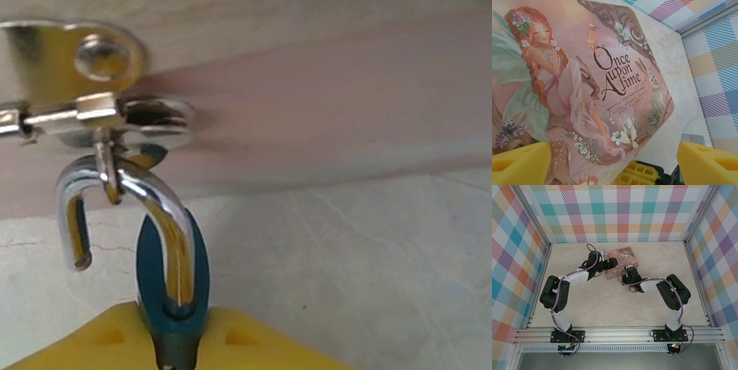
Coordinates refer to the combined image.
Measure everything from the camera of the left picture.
What distance is the metal hasp at column 56, row 98 from the camera at?
(1) 29 millimetres
(2) 60 millimetres

2

What distance is the silvery shackle at column 147, row 196 from the camera at?
(1) 73 millimetres
(2) 134 millimetres

1

What distance is the padlock at column 175, row 286 from the camera at?
(1) 80 millimetres
(2) 131 millimetres
(3) 216 millimetres
(4) 49 millimetres

1

What distance is pixel column 239, row 341 from the camera at?
(1) 58 millimetres
(2) 41 millimetres
(3) 83 millimetres
(4) 119 millimetres

3

What distance is pixel column 425, row 145 from the camera at?
(1) 100 millimetres
(2) 213 millimetres

1

What distance is pixel column 132, row 345 from the camera at?
(1) 37 millimetres
(2) 79 millimetres
(3) 169 millimetres
(4) 363 millimetres

2

How far would I have to move to get from the silvery shackle at column 147, row 196 to the metal hasp at column 56, row 98 in a straight line?
(1) 55 millimetres
(2) 19 millimetres
(3) 95 millimetres
(4) 33 millimetres

2

